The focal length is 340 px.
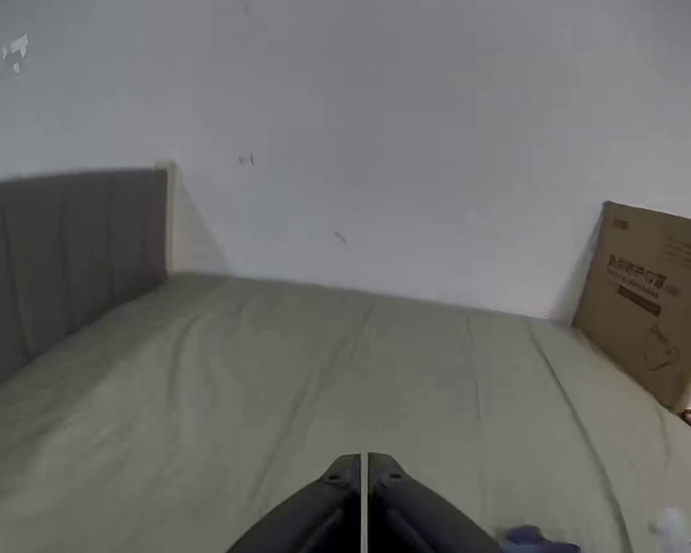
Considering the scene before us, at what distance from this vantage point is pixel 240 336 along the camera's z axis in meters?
0.65

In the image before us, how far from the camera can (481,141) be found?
971 mm

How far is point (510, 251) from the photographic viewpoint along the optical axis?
1061 mm

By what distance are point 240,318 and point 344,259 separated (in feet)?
1.50

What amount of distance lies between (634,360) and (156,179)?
1.55 metres

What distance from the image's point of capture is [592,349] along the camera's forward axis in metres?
0.87

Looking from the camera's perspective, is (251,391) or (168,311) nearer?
(251,391)

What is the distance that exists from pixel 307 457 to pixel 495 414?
33.3 cm

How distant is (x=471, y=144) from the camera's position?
3.205 feet

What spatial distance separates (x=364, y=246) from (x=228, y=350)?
61.0 centimetres

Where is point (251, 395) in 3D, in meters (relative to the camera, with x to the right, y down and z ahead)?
(-0.145, 0.177, 0.476)

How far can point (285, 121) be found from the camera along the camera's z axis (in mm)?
986

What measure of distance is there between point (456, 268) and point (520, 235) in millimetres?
254

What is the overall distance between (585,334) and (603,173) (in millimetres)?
597

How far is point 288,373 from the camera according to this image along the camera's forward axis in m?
0.55

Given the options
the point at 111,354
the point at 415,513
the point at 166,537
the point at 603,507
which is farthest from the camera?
the point at 111,354

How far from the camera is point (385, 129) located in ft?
3.22

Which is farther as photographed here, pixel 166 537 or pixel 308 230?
pixel 308 230

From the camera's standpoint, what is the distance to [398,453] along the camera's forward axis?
399 mm

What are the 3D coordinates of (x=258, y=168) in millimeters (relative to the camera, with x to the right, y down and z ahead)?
(-277, -349, 1029)

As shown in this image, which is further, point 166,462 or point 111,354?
point 111,354

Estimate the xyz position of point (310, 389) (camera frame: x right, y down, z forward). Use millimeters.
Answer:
(-57, 180, 514)

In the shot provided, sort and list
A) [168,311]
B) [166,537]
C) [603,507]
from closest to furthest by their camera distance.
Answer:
[166,537] < [603,507] < [168,311]
